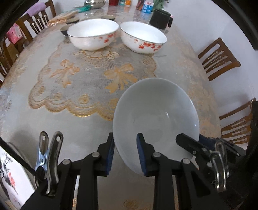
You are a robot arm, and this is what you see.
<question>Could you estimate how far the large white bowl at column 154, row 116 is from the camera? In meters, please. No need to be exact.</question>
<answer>Around 0.16 m.</answer>
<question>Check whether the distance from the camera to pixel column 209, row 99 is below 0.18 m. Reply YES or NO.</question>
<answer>NO</answer>
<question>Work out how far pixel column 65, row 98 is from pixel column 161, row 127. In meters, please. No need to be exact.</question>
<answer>Close to 0.19 m.</answer>
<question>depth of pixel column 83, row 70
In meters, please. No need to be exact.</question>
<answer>0.19 m or so.</answer>
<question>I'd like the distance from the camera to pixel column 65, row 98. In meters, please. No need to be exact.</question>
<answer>It's roughly 0.16 m from the lens.</answer>
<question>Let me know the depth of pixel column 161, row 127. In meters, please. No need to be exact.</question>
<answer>Its depth is about 0.16 m.</answer>
